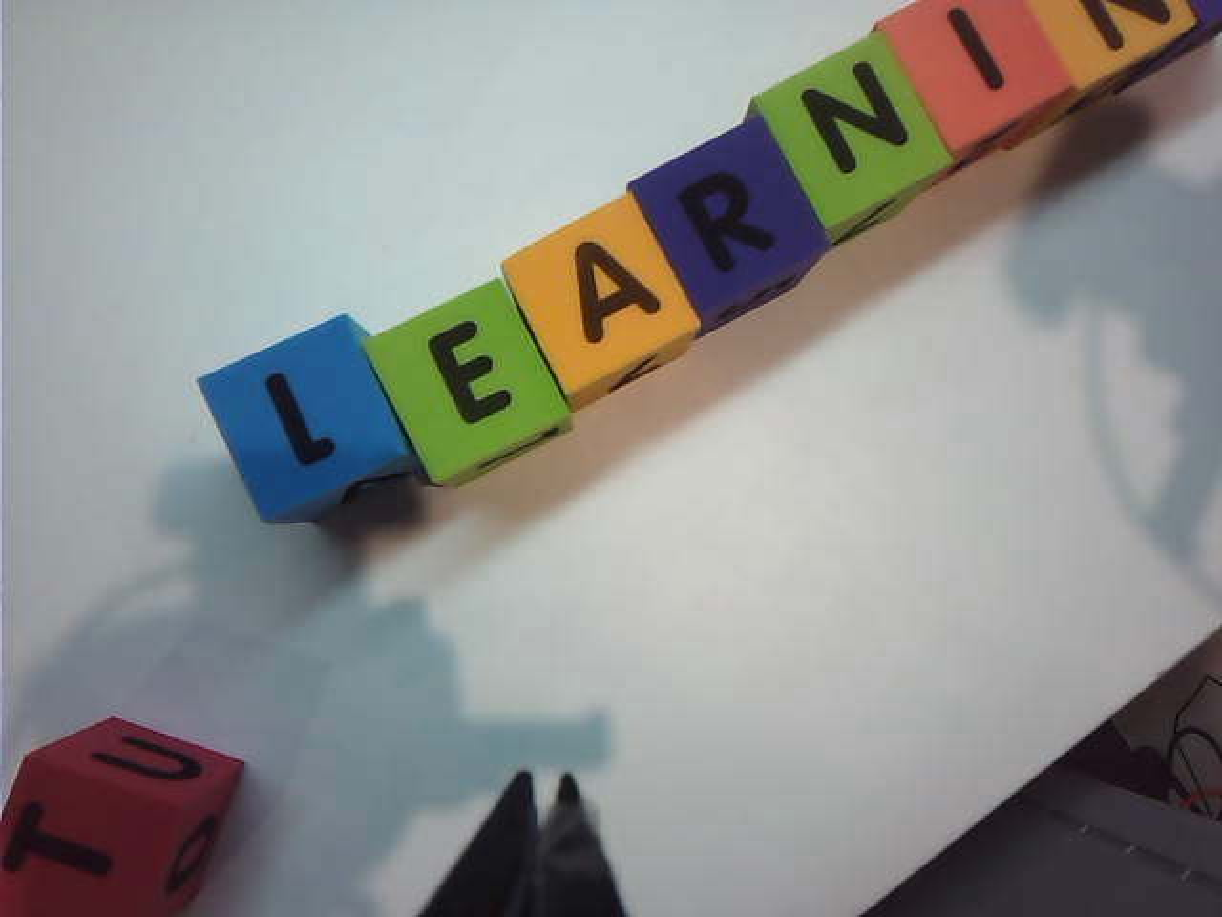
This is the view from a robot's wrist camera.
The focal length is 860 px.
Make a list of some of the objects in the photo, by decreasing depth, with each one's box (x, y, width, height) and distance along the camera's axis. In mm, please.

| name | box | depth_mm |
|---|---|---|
| green letter cube | [750, 34, 203, 209] | 288 |
| purple letter cube | [628, 118, 201, 216] | 283 |
| orange letter cube | [502, 195, 199, 214] | 279 |
| green letter cube | [365, 281, 206, 204] | 273 |
| blue letter cube | [199, 315, 219, 207] | 270 |
| dark red letter cube | [0, 718, 242, 199] | 262 |

